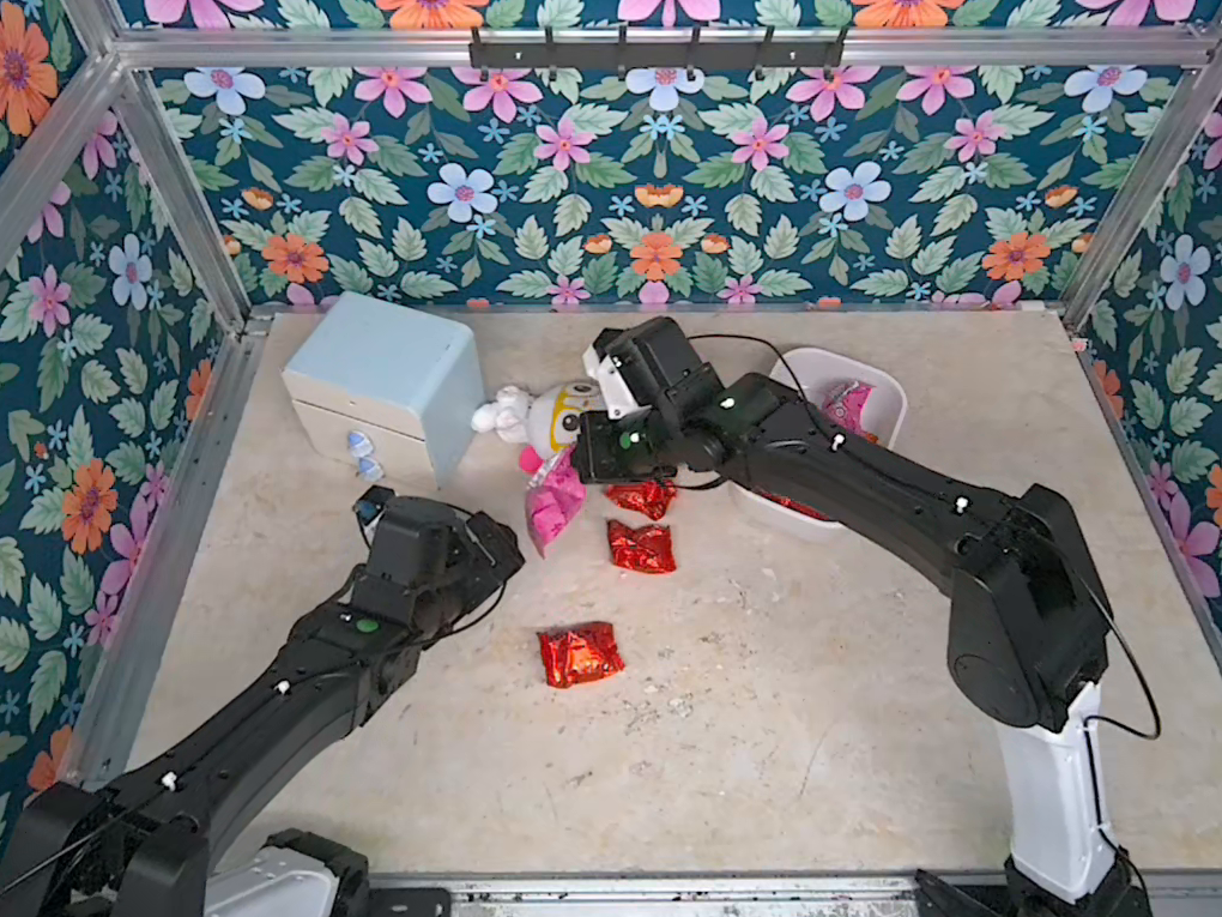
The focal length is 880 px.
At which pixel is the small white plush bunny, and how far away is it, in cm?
(504, 414), 105.7 cm
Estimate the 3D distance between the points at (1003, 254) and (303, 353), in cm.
91.8
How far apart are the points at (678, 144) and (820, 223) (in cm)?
22.9
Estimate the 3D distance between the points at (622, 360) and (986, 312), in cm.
73.1
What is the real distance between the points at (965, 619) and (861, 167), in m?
0.709
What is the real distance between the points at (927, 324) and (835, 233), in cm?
19.6
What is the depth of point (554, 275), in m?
1.220
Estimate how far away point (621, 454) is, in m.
0.793
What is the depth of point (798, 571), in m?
0.974
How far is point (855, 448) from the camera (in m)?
0.609
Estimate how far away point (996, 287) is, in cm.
124.2
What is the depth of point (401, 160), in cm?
108.2
